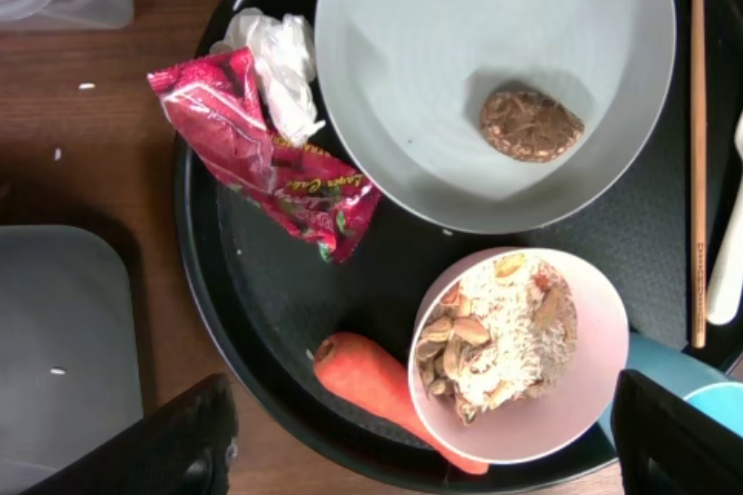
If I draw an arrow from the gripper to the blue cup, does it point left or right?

right

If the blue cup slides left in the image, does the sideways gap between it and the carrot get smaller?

yes

